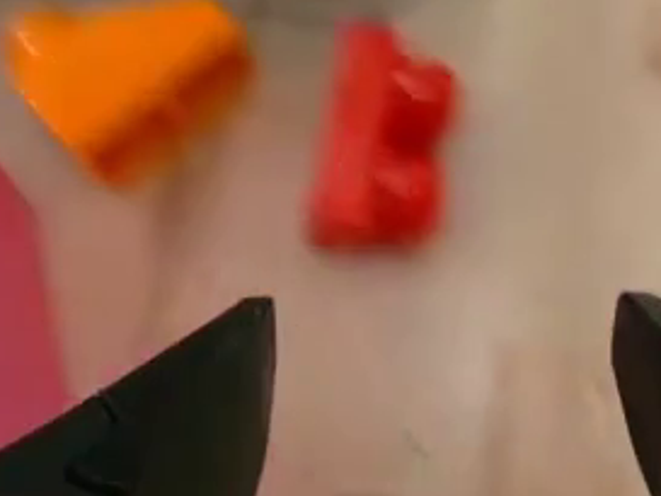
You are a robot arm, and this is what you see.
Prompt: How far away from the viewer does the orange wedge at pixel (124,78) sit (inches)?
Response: About 9.3 in.

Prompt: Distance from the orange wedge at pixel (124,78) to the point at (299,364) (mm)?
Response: About 100 mm.

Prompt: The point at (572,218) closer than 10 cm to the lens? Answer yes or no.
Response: No.

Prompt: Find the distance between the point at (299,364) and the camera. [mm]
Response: About 237 mm.

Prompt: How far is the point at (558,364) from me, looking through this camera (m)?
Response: About 0.229 m.

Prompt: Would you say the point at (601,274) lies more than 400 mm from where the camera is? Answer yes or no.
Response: No.

